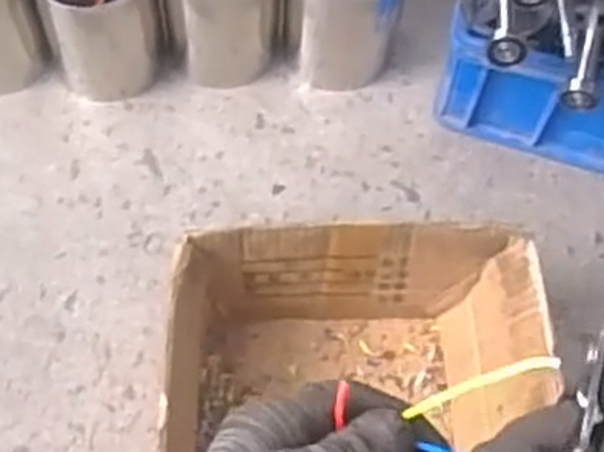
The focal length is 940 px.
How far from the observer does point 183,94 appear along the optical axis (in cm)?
98.1

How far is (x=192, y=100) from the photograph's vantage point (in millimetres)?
976

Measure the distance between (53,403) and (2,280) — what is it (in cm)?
13.0

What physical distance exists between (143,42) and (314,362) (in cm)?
35.3

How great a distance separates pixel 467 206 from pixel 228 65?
0.281m

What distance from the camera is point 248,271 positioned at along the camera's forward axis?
0.788 m

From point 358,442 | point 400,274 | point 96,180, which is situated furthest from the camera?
point 96,180

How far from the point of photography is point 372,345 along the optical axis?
33.62 inches

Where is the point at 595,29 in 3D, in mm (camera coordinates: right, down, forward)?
(247, -167, 818)

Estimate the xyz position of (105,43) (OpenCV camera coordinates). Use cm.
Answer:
(-19.3, -17.9, 90.2)

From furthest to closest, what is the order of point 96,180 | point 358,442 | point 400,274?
point 96,180 → point 400,274 → point 358,442

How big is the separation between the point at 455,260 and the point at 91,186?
36.4cm

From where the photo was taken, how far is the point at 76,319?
86.2 cm

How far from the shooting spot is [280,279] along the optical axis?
31.62 inches

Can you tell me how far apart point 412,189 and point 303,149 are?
115 mm

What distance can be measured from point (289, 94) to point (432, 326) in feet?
0.929

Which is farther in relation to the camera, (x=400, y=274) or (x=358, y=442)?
(x=400, y=274)

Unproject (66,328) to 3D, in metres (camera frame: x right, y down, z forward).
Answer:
(-0.216, 0.094, 0.856)

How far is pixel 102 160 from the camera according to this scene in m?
0.934

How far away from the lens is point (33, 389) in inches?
32.86

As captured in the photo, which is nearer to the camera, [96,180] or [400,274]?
[400,274]

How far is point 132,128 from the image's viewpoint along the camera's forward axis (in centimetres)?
95.4
